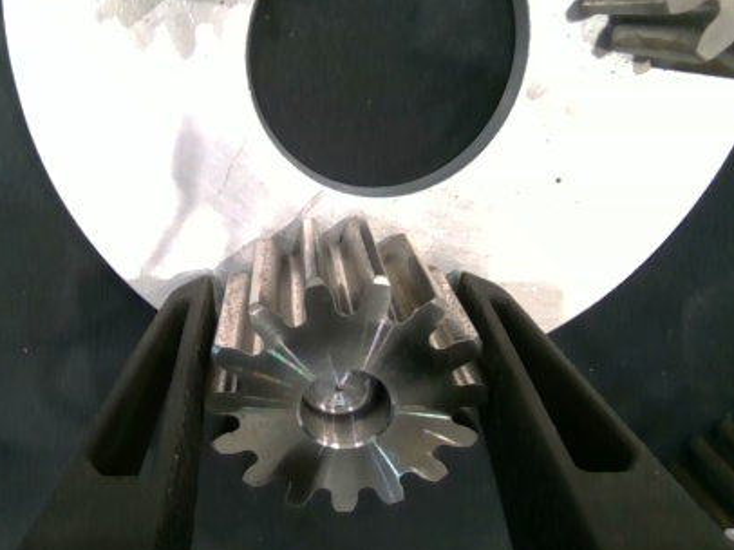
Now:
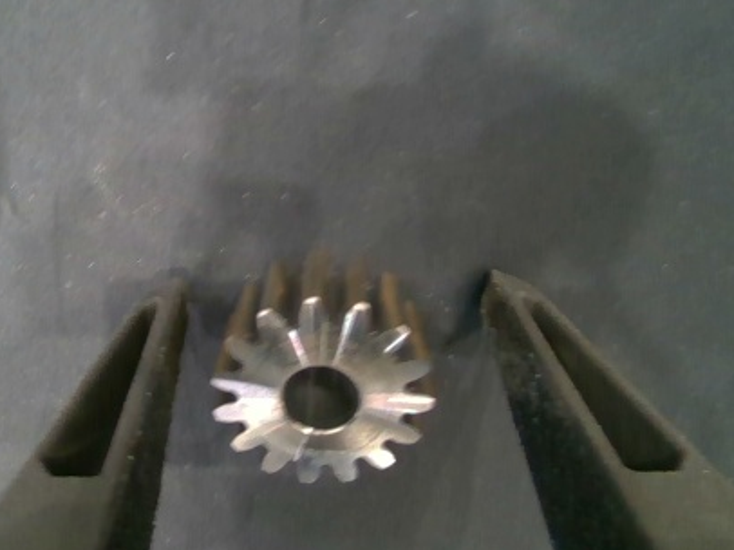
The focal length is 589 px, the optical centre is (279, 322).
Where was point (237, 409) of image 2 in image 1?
out of view
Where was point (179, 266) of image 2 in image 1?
[685, 392]
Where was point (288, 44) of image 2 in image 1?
out of view
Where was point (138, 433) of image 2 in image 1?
on the gripper
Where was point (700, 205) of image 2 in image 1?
out of view
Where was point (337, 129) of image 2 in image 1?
out of view
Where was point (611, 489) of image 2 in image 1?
on the gripper
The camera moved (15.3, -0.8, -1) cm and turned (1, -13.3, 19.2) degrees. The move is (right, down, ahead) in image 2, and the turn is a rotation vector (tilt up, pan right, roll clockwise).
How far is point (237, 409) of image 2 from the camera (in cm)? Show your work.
Match in image 1: out of view, so can't triangulate
Depth: about 11.2 cm
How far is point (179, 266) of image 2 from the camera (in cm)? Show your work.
Match in image 1: (685, 392)
Lens distortion: small
With the camera's turn undone = (685, 392) rotated by (-1, 13.3, -19.2) degrees = (931, 224)
Parallax in x = 931 - 179 = 752 px
Pixels from centre = 931 - 279 = 652 px
Depth = (focal length * move right - pixels from centre * move ahead) / parallax = (589 * 15.3 - 652 * (-1)) / 752 = (9011.7 - (-652)) / 752 = 9663.7 / 752 = 12.9 cm
